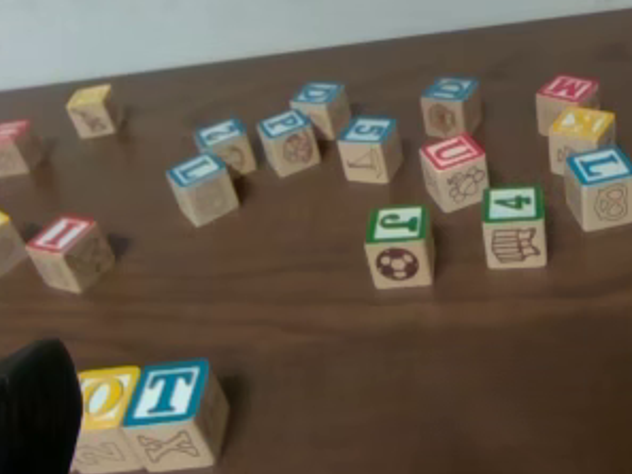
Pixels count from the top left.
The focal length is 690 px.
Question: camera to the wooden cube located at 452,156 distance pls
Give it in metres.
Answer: 0.391 metres.

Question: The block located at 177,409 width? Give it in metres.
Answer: 0.043 metres.

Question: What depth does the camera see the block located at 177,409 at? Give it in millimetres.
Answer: 268 millimetres.

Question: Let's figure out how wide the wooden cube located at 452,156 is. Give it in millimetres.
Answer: 35 millimetres.

